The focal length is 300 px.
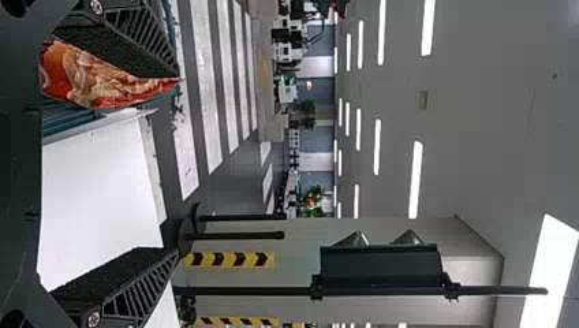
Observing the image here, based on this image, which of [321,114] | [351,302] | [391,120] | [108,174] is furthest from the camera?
[321,114]

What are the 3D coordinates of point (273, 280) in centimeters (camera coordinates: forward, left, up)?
(261.7, 14.0, -104.8)

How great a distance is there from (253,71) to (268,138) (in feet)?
5.067

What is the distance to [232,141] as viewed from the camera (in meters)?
4.380

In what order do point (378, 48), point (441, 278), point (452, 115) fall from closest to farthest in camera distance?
point (441, 278), point (452, 115), point (378, 48)

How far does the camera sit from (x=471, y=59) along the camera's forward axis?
111.72 inches

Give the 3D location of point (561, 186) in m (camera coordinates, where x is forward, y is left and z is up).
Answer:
(1.850, -1.716, -0.151)

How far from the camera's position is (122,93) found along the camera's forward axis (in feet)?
0.909

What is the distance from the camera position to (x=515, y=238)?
227.0 cm

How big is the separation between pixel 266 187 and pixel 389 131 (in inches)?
142.77

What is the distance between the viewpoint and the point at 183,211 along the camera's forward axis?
261.3 cm

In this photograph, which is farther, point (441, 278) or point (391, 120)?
point (391, 120)

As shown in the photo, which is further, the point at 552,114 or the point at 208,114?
the point at 208,114

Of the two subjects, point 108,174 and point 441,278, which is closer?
point 108,174

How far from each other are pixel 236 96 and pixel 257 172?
2241 millimetres

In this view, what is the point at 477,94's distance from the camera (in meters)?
2.758

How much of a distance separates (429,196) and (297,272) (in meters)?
2.244

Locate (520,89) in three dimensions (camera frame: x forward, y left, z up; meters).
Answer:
(2.193, -1.730, 0.547)

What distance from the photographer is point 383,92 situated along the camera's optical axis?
6.110 metres

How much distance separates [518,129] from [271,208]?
704.1 cm

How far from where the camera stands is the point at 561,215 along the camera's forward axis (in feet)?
6.075

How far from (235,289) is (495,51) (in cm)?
276.8

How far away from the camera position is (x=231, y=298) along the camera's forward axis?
2661 millimetres
